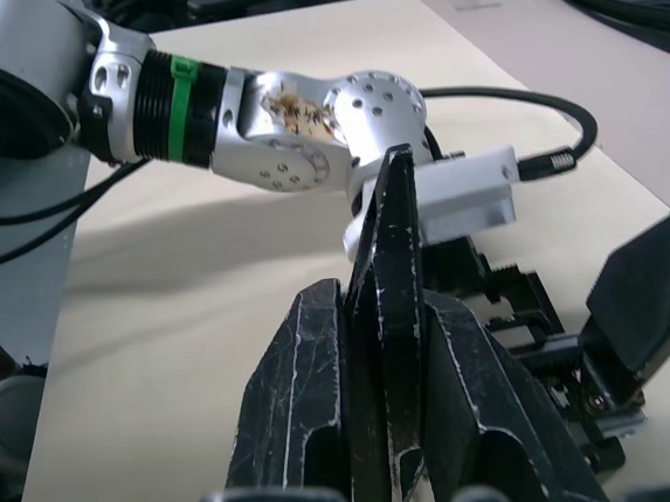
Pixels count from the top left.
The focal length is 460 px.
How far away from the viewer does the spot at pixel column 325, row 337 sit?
Close to 7.0 cm.

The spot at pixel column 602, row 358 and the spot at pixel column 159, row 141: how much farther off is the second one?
Just about 8.2 cm.

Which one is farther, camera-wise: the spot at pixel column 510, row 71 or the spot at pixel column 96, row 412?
That's the spot at pixel column 510, row 71.

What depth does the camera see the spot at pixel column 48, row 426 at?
That's 21.8 cm.

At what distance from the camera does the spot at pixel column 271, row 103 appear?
It's about 23.7 cm away.

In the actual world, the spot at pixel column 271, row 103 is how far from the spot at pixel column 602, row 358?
Just about 18.7 cm.

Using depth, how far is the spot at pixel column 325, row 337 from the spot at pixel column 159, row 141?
My estimate is 19.4 cm.

